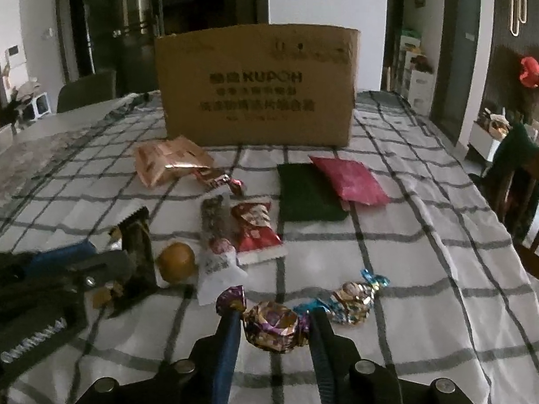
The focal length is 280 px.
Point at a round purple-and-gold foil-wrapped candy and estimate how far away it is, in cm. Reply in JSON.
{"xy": [273, 327], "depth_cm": 10.5}
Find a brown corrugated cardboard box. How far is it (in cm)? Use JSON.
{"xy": [246, 83], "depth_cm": 26.6}
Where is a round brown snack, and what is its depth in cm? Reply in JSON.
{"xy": [177, 260], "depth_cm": 17.1}
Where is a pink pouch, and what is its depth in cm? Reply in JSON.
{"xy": [353, 182], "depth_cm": 21.8}
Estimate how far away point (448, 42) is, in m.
2.07
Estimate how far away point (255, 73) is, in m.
0.26
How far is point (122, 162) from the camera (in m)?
0.31
